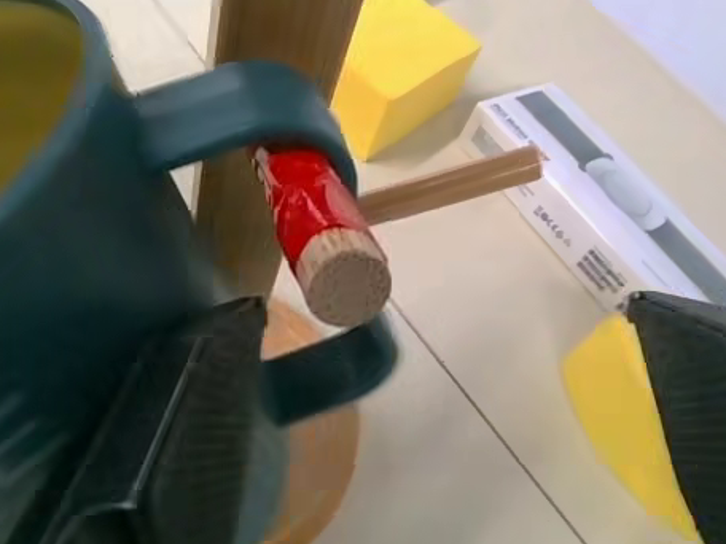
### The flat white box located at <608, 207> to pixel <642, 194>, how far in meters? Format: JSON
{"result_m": 0.032}

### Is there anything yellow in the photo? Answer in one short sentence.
Yes, there are yellow objects in view.

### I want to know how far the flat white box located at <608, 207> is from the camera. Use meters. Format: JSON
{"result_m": 0.355}

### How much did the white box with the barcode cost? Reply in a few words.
Can't tell from the photo.

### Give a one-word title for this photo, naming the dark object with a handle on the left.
Mug

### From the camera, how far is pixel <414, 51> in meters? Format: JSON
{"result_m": 0.371}

